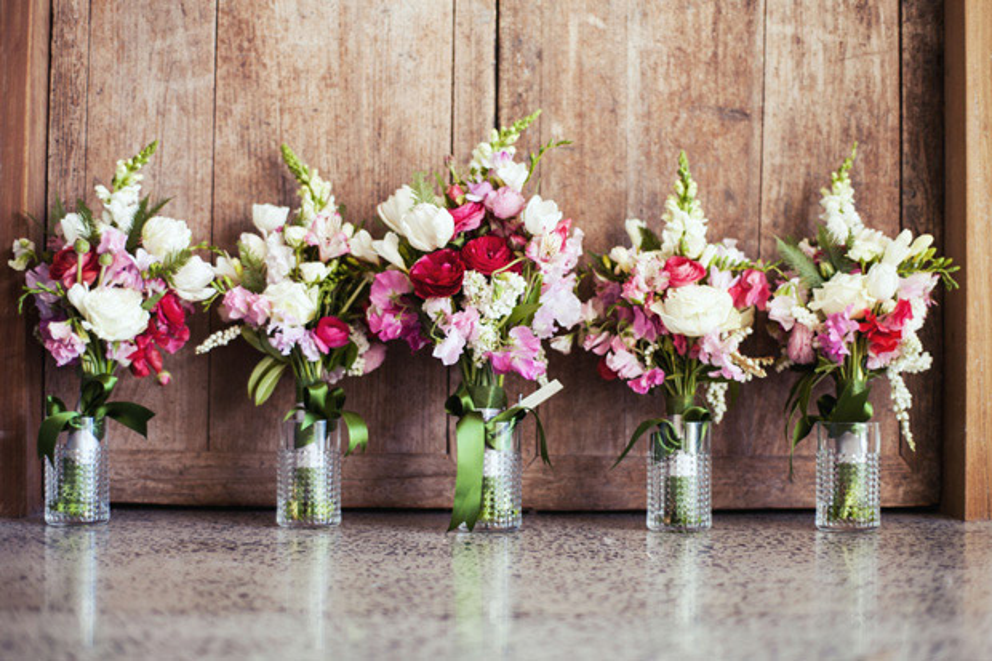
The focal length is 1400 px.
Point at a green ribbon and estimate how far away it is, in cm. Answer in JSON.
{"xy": [477, 444], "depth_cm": 151.6}
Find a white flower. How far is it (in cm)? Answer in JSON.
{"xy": [111, 311], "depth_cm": 154.2}
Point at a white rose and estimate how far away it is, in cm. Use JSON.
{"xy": [698, 311], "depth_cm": 153.2}
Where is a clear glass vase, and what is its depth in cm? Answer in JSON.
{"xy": [501, 477], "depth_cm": 154.6}
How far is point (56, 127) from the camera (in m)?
1.70
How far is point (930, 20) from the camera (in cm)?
175.3
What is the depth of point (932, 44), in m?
1.75
